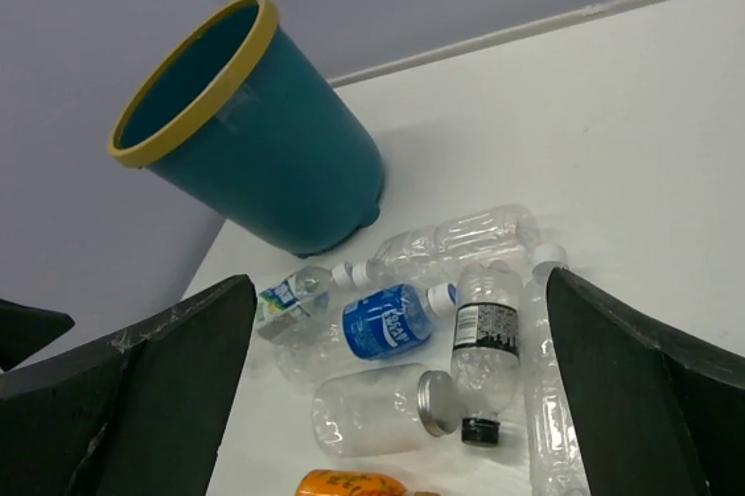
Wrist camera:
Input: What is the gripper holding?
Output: The gripper isn't holding anything.
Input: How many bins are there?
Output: One
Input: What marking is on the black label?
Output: A white barcode panel
Input: I'm curious how long the teal bin @ (246, 129) is. I need it in meters. Number only.
Output: 0.327
Input: Could a parallel gripper set to 0.3 m close around the teal bin @ (246, 129)? Answer yes or no.
Output: yes
